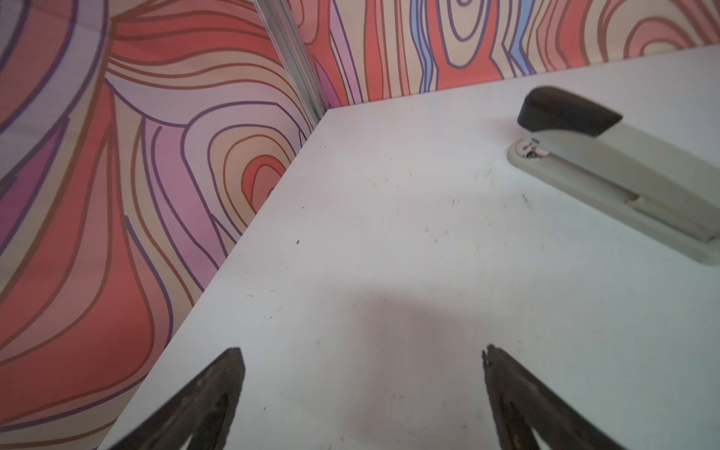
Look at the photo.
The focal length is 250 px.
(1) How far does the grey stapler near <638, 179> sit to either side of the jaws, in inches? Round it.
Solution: 7 in right
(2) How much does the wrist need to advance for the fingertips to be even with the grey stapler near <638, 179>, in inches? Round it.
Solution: 4 in
